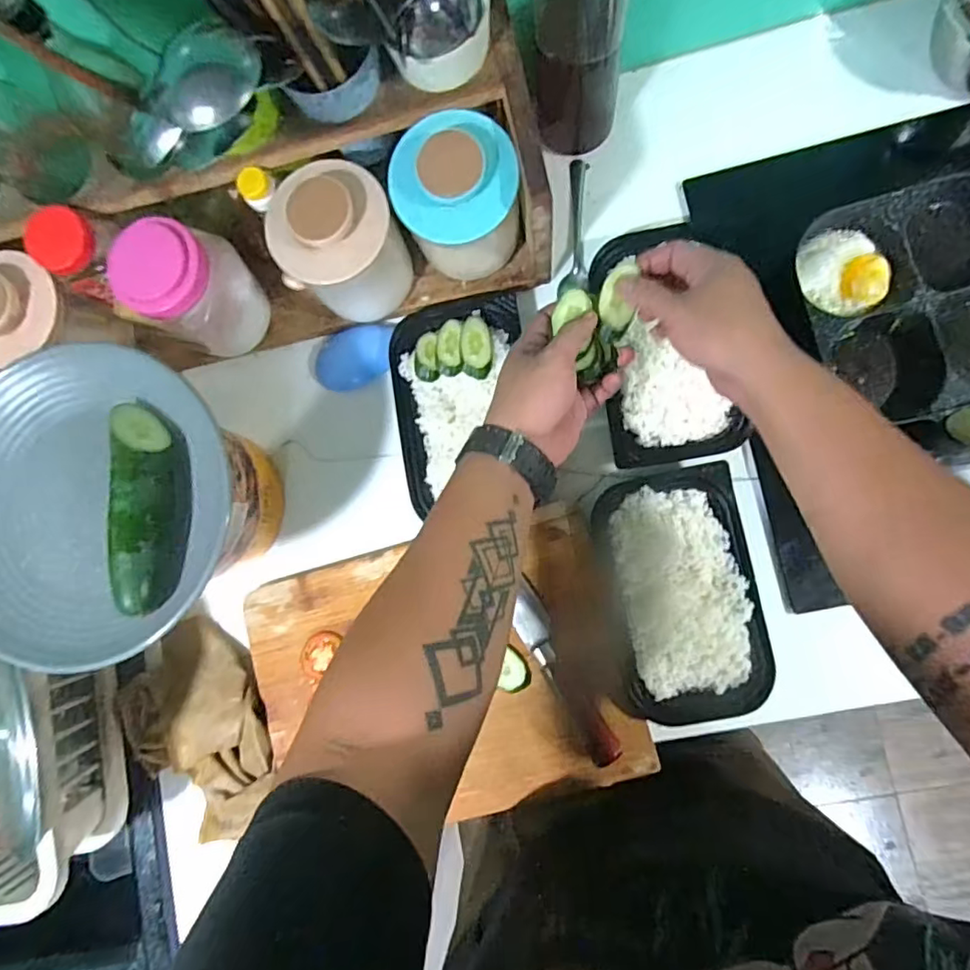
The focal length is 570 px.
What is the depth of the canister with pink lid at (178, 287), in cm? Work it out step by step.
Endpoints: (111, 243), (270, 325)
Physical size ≈ 16.5 cm
Size in the image = √((270 - 111)² + (325 - 243)²) = 179 px
Depth = focal length · physical size / size in the image = 570 · 16.5 / 179 = 52.5 cm
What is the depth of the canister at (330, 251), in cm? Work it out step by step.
Endpoints: (342, 159), (342, 320)
Physical size ≈ 14.6 cm
Size in the image = 320 - 159 = 161 px
Depth = focal length · physical size / size in the image = 570 · 14.6 / 161 = 51.7 cm
